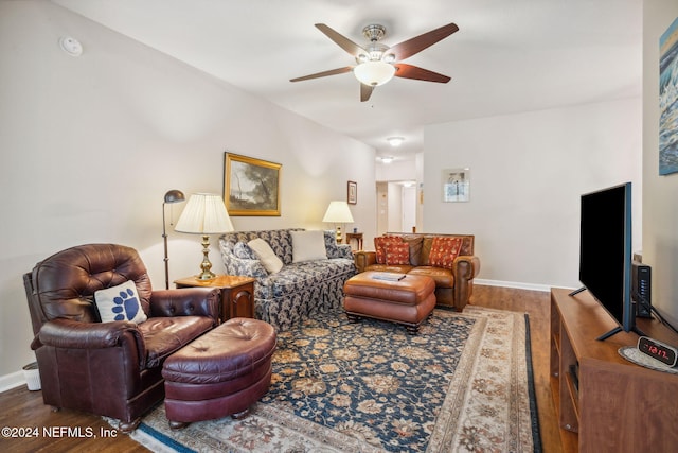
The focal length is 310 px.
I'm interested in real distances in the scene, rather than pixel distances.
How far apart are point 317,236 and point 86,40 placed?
2.98m

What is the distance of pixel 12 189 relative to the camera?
206cm

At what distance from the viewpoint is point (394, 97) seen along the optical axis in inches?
157

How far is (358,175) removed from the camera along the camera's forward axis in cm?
652

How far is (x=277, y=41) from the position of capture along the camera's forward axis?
2707mm

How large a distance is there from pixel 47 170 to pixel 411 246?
373 centimetres

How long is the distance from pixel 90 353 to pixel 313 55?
9.30 feet

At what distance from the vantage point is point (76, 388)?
5.56 ft

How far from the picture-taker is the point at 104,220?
8.27ft

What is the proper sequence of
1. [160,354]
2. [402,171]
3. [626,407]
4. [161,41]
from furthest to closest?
[402,171] > [161,41] > [160,354] > [626,407]

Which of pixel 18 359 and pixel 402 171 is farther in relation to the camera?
pixel 402 171

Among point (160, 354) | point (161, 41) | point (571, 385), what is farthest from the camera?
point (161, 41)

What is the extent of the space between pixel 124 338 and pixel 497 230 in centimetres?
494

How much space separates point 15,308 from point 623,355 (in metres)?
3.34

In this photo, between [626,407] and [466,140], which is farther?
[466,140]

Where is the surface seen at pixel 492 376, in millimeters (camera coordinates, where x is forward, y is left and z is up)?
(2174, -1066, -1040)

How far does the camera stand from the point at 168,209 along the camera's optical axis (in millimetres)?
3018

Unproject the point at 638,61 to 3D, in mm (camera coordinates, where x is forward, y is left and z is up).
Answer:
(3064, -2937, 1622)

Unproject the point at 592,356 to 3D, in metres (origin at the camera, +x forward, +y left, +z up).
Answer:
(1.11, -0.90, -0.46)

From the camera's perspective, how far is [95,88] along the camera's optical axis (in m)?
2.47

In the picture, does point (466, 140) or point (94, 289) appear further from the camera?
point (466, 140)

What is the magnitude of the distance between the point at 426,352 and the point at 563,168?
368cm

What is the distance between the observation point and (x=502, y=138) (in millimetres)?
4871
